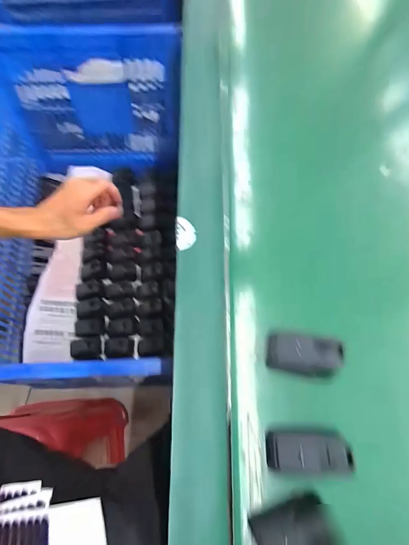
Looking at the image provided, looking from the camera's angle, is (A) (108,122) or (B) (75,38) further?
(A) (108,122)

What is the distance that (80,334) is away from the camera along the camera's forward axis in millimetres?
623

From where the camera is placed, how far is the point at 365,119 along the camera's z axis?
126.2 cm

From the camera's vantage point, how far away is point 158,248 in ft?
2.374

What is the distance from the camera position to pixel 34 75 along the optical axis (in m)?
0.705

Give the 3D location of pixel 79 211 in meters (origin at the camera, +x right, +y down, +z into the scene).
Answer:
(-0.184, -0.079, 0.432)

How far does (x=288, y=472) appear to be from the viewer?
0.829 ft

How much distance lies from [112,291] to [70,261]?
6.11 inches

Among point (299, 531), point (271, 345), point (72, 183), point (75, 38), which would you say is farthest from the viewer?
point (75, 38)

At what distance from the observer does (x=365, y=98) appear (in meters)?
1.268

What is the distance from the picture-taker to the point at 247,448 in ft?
0.836

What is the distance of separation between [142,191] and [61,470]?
0.638 metres

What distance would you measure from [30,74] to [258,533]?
91.4cm

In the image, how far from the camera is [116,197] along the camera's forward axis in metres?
0.476

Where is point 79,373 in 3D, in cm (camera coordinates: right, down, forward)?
(-16.8, 13.9, 35.7)

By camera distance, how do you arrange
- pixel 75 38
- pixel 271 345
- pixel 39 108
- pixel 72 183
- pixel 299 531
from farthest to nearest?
1. pixel 39 108
2. pixel 75 38
3. pixel 72 183
4. pixel 271 345
5. pixel 299 531

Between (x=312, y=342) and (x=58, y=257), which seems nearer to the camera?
(x=312, y=342)

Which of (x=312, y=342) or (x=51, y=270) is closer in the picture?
(x=312, y=342)

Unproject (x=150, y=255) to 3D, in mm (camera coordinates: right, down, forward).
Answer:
(-137, -26, 721)

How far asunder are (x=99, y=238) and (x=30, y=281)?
0.206 meters

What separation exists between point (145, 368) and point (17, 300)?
476 millimetres

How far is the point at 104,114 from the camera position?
804mm

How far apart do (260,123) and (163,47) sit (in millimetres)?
1532
